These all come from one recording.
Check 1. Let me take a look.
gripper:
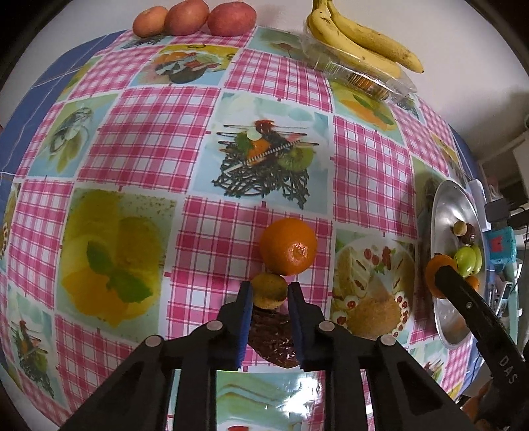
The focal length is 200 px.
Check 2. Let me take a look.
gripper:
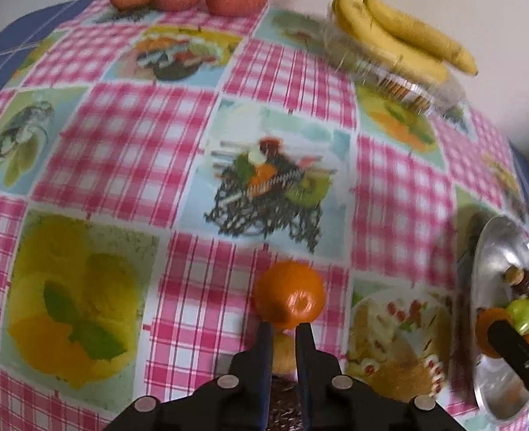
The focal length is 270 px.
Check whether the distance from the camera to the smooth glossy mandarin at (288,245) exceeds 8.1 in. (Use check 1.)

Nope

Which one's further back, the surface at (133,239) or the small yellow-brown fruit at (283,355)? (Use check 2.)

The surface at (133,239) is deeper.

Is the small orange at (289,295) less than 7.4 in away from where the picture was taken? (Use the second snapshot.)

Yep

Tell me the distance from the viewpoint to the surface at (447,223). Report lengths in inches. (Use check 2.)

That's 8.7 in.

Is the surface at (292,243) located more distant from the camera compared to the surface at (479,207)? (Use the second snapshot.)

Nope

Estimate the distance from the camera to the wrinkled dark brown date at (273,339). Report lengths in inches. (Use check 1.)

Estimated at 4.5 in.

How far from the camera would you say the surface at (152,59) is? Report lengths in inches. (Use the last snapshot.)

Maybe 8.6 in.

